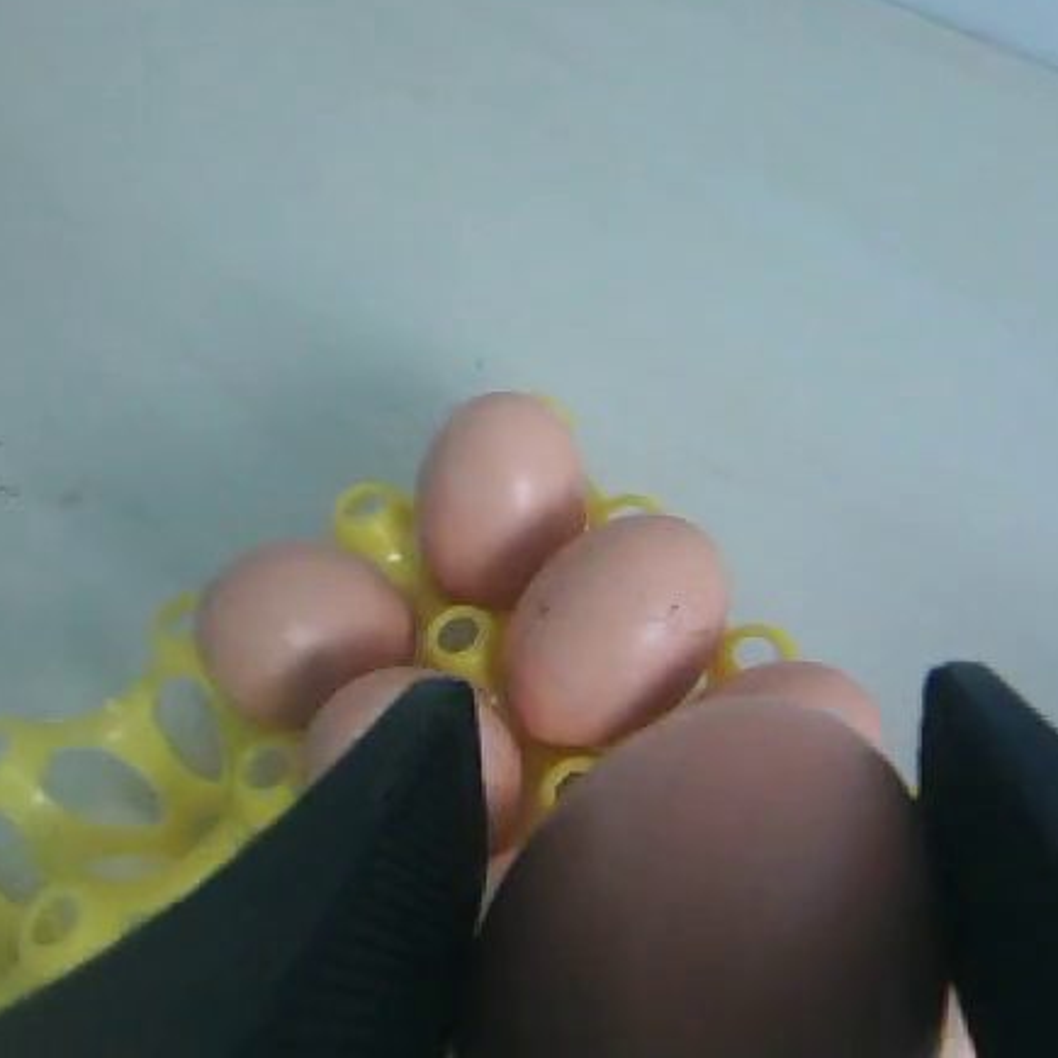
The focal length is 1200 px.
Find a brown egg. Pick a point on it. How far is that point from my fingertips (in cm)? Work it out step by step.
Where the fingertips would meet: pixel (696, 762), depth ≈ 12.0 cm
Brown egg: pixel (726, 898), depth ≈ 9.5 cm
Ahead = object depth − fingertip depth = 9.5 − 12.0 = -2.5 cm
Right of the fingertips ≈ 0.2 cm
Down from the fingertips ≈ 0.3 cm
Total distance = √(ahead² + right² + down²) = √((-2.5)² + 0.2² + 0.3²) = 2.5 cm
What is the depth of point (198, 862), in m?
0.260
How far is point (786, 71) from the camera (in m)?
0.449
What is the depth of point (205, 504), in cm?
35.6
